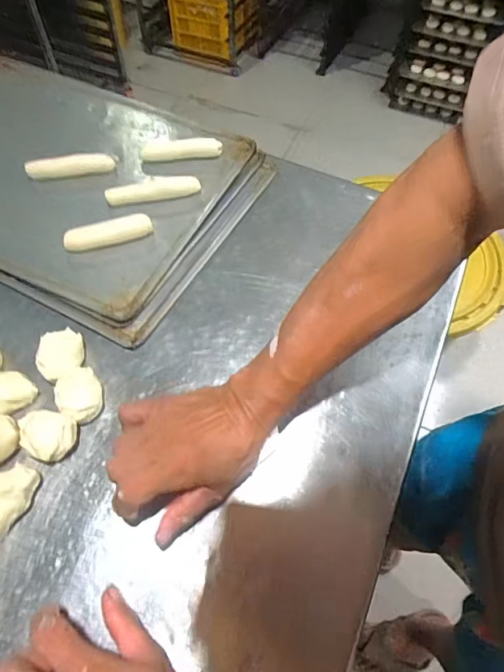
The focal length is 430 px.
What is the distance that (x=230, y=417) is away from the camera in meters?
0.354

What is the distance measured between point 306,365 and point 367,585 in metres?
0.185

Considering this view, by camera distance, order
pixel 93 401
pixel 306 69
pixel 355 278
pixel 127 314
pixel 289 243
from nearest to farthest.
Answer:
pixel 355 278
pixel 93 401
pixel 127 314
pixel 289 243
pixel 306 69

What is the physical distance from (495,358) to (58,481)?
1387mm

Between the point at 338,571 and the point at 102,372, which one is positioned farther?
the point at 102,372

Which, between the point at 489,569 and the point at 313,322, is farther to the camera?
the point at 489,569

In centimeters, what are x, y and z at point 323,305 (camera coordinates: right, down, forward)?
(5.3, -2.3, 32.4)

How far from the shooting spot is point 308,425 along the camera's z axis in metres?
0.410

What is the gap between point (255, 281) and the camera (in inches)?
19.60

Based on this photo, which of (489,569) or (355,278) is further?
(489,569)

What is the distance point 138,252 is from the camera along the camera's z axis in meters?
0.500

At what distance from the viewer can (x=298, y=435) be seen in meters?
0.404

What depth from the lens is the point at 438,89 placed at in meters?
1.901

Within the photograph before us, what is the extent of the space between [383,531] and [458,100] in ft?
6.945

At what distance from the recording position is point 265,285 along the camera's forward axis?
49.5 cm

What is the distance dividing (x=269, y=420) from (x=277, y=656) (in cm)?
17.5

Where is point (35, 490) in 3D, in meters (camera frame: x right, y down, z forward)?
(-0.189, 0.135, 0.379)

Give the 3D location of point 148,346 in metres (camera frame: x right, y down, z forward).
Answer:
(-0.107, 0.011, 0.449)

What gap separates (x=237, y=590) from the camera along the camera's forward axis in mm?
348

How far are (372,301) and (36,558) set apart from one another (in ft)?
1.100

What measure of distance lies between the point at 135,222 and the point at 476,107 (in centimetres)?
37.2

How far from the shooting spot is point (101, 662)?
10.77 inches

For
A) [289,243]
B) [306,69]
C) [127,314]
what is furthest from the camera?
[306,69]
